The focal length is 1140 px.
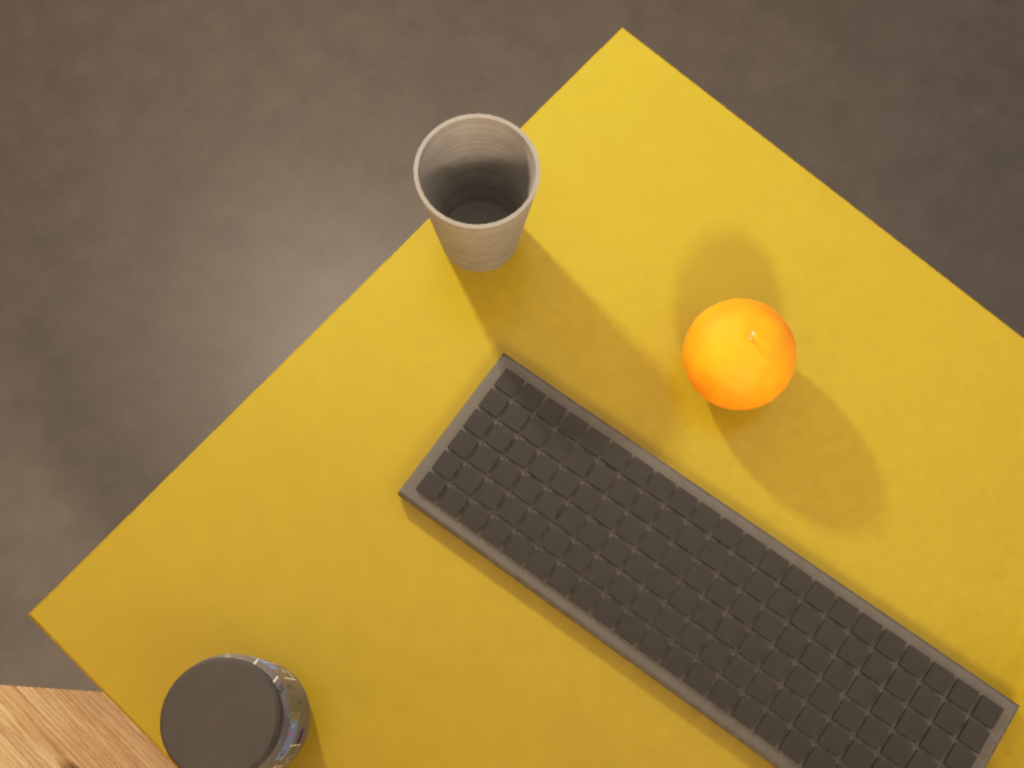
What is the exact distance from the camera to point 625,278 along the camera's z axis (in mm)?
873

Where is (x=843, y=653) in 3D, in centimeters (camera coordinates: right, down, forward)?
(22.7, 18.5, 77.9)

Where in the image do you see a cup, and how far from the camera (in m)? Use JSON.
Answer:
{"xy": [477, 187], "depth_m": 0.868}

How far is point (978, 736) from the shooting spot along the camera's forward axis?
76.4 centimetres

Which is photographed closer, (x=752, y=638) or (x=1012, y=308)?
(x=752, y=638)

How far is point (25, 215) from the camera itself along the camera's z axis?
1.733m

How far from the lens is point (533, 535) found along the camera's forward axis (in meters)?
0.799

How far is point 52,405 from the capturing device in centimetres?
164.9

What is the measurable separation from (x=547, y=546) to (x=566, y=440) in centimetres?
7.8

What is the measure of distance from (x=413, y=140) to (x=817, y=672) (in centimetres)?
121.2

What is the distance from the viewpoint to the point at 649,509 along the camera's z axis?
0.805 m

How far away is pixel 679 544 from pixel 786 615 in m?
0.087

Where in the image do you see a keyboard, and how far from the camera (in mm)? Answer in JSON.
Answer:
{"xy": [695, 589], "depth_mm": 793}

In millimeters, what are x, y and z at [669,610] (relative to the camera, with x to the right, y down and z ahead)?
(109, 157, 785)

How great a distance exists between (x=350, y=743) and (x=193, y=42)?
4.507ft

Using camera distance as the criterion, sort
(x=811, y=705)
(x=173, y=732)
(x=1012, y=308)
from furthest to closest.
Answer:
(x=1012, y=308)
(x=811, y=705)
(x=173, y=732)

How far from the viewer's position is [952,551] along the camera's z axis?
817mm

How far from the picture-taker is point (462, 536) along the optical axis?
0.802 m
